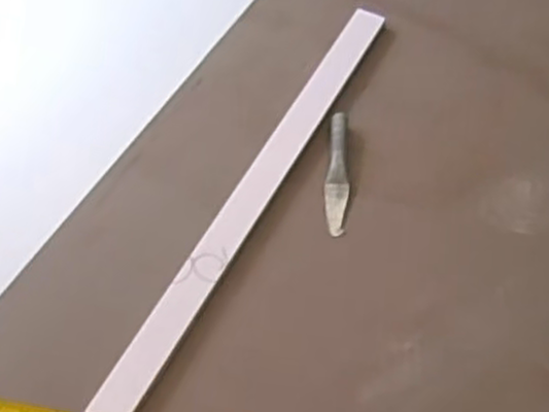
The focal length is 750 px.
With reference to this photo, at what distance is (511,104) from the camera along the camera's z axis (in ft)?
4.40

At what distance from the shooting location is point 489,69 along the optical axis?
1.37 meters

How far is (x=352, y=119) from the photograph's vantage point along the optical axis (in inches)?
46.90

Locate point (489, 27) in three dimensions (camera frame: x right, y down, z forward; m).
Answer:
(0.396, -0.329, 1.411)

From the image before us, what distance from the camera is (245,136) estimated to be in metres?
1.19

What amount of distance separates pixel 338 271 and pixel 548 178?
1.202 feet

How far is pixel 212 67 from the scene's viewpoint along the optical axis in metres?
1.22

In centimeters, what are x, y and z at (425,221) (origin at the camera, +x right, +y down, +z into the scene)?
(21.8, 2.3, 109.8)

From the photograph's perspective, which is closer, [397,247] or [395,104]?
[397,247]

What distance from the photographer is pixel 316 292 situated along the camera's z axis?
1021 mm

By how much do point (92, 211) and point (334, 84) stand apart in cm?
44.7

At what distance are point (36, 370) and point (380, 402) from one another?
45.8cm

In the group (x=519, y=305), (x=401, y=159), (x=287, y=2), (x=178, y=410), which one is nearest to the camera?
(x=178, y=410)

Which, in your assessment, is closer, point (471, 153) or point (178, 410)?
point (178, 410)

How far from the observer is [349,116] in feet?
3.91

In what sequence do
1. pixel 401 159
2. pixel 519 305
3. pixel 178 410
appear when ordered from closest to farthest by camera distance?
pixel 178 410, pixel 519 305, pixel 401 159

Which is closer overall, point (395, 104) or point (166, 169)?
point (166, 169)

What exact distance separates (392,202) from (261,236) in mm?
203

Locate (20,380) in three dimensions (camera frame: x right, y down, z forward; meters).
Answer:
(-0.339, 0.233, 0.980)

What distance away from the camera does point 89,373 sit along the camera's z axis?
1.02 m

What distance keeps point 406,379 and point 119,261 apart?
43.5 cm

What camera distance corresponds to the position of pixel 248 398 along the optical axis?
37.09 inches

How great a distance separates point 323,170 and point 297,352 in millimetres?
289
